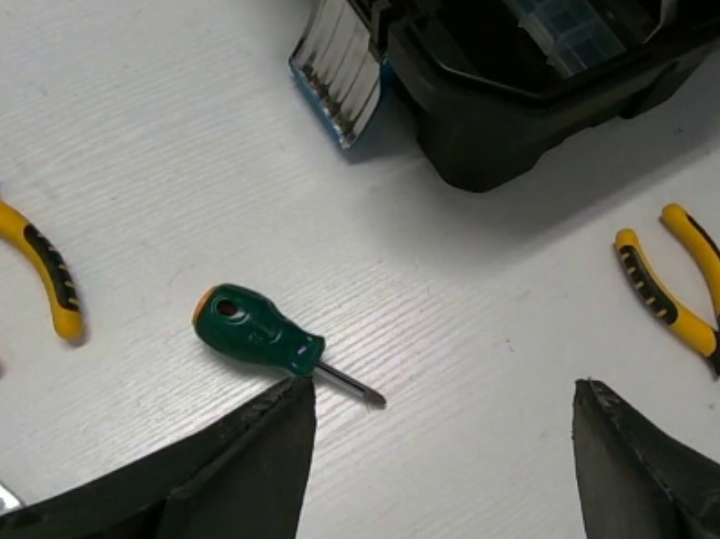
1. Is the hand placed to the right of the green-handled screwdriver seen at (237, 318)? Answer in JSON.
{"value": true}
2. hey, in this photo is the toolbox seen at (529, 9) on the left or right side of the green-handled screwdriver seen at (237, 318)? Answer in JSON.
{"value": "right"}
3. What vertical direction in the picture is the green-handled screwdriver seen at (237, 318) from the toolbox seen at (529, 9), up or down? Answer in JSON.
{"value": "down"}
